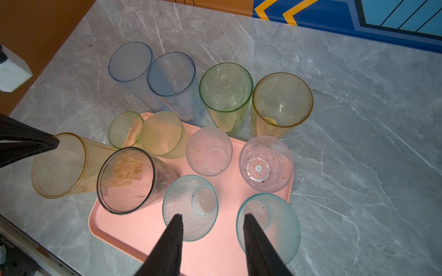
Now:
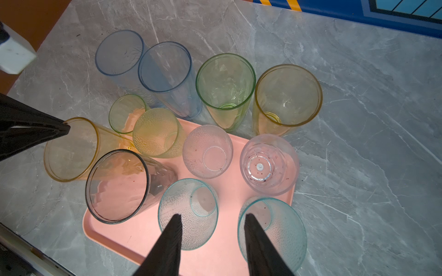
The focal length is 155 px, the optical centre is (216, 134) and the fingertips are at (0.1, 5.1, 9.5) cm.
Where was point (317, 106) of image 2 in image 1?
[308, 109]
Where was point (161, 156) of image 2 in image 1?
[165, 156]
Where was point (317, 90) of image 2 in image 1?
[308, 95]
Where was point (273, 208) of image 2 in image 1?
[271, 208]
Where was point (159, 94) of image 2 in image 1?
[165, 99]
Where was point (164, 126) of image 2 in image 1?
[169, 128]
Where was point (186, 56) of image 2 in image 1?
[190, 65]
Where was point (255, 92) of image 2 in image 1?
[252, 97]
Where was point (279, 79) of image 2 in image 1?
[274, 85]
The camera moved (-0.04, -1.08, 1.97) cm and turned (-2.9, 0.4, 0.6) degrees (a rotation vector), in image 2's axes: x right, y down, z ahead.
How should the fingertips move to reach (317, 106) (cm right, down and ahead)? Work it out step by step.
In image 1: (308, 109)
Lens distortion: small
Without the rotation = (308, 109) rotated by (2.9, -0.4, -0.6) degrees = (307, 100)
Shift in x = 307 - 317 = -10 px
Pixels from centre = 307 - 216 = 91 px
Depth = (focal length * move right - pixels from centre * move ahead) / shift = (155 * (-0.04) - 91 * 1.97) / (-10) = (-6.2 - 179.27) / (-10) = -185.47 / (-10) = 18.5 cm
Right of the camera = (x - centre x) * depth / focal length = (317 - 216) * 18.5 / 155 = 12.1 cm
Down from the camera = (y - centre y) * depth / focal length = (106 - 134) * 18.5 / 155 = -3.3 cm
From the fingertips = (right, down, depth) - fingertips = (12.1, -3.3, 18.5) - (0.1, 5.1, 9.5) = (12.0, -8.4, 9.0) cm
Between the fingers? no
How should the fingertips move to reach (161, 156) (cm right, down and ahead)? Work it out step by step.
In image 1: (165, 156)
Lens distortion: small
Without the rotation = (165, 156) rotated by (2.9, -0.4, -0.6) degrees = (164, 149)
Shift in y = 149 - 156 = -7 px, too small to triangulate
Estimated depth: about 24.4 cm
Right of the camera: about -8.6 cm
Down from the camera: about 3.2 cm
From the fingertips = (right, down, depth) - fingertips = (-8.6, 3.2, 24.4) - (0.1, 5.1, 9.5) = (-8.7, -1.9, 14.9) cm
Between the fingers? no
